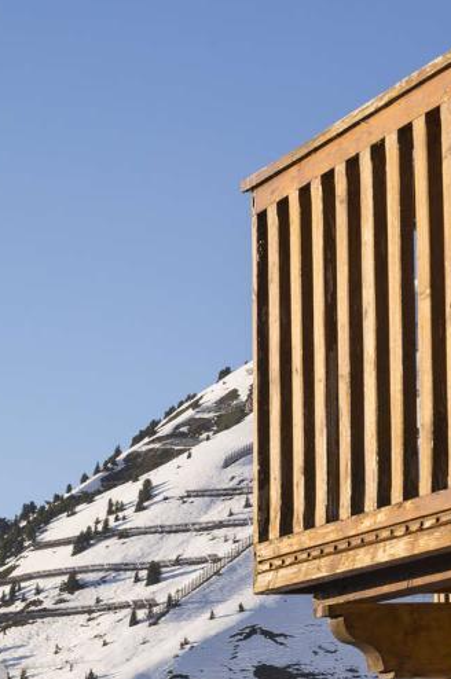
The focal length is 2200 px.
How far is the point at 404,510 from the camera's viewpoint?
6.29m

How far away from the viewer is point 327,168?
687 centimetres

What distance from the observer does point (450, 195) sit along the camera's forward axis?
6.15 m

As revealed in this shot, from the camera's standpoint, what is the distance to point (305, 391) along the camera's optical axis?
6980 mm

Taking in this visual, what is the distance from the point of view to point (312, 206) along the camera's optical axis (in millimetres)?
6945

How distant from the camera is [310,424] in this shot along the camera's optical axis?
698 centimetres

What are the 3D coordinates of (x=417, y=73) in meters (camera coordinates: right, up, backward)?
(0.55, 0.76, -6.33)

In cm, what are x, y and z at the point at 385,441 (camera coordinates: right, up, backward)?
(48, -31, -657)

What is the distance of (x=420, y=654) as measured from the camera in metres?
6.64

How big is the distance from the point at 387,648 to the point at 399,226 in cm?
129

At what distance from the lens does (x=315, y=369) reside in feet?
22.6

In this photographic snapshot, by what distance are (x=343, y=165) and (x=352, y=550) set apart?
1.18m

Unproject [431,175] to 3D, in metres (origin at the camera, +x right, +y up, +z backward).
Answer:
(0.58, 0.47, -6.29)

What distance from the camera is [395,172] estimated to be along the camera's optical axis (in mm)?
6454
